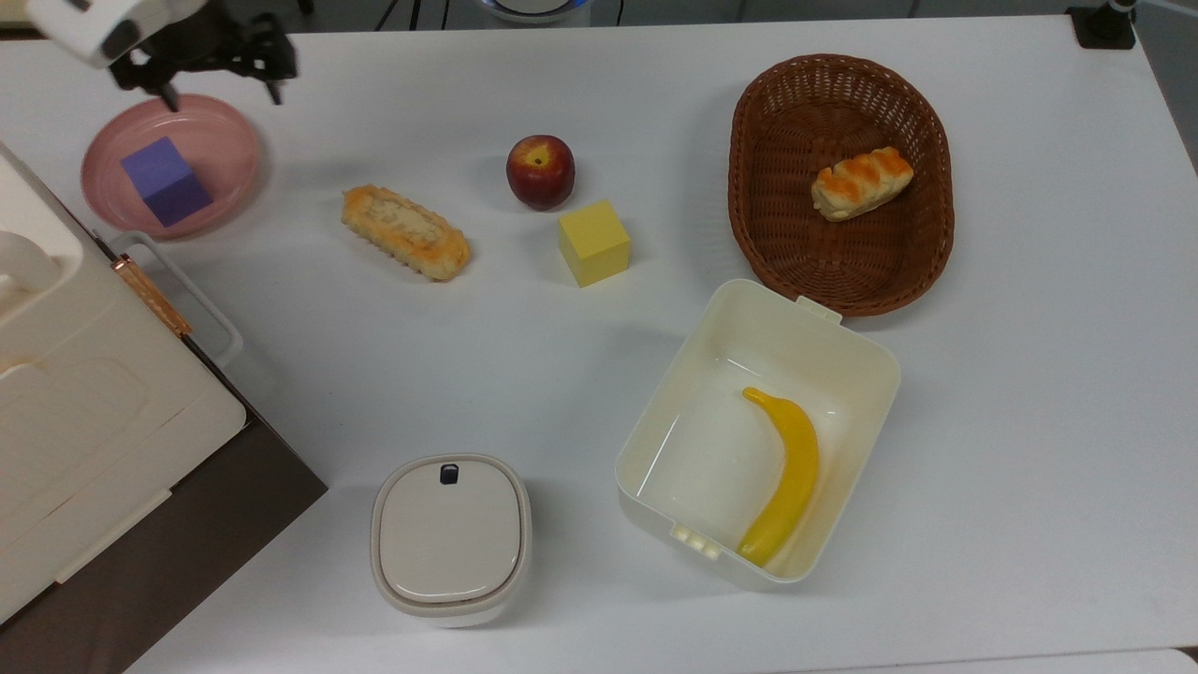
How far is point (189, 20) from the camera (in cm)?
62.5
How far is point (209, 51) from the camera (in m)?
0.663
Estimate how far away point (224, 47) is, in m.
0.692
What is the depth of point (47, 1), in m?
0.573
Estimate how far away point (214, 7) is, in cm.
64.1
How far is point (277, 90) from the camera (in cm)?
76.9
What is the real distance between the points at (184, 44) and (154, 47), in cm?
2.3
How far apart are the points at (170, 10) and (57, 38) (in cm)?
7.5
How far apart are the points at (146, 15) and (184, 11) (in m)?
0.028
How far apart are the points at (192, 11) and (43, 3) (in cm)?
9.2
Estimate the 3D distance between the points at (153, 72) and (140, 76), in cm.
1.9
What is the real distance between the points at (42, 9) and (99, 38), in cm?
4.5
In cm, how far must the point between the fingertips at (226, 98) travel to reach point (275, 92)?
5.2
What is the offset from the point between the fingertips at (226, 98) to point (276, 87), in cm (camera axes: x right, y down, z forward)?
5.4, -0.5, -1.7
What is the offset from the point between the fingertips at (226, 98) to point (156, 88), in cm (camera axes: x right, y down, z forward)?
-3.8, 0.5, -5.0
